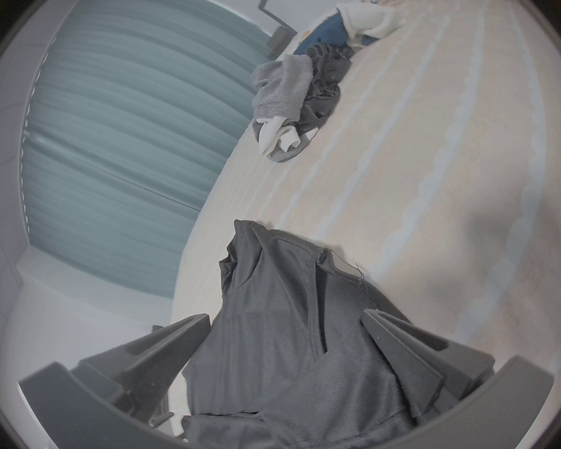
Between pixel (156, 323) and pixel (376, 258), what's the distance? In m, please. Roughly 2.719 m.
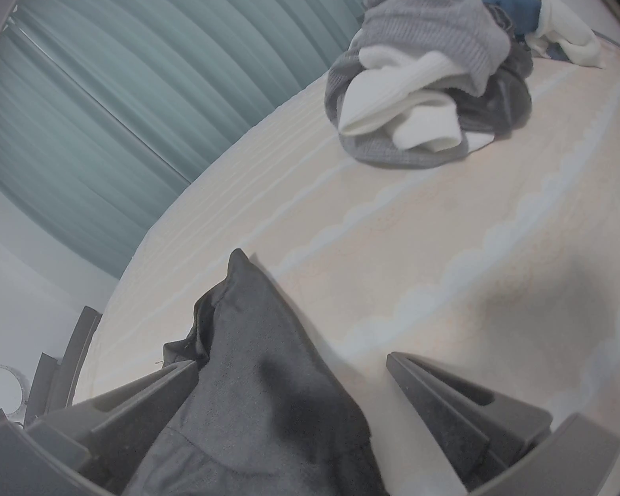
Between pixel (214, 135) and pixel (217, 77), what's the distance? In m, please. Roughly 0.374 m.
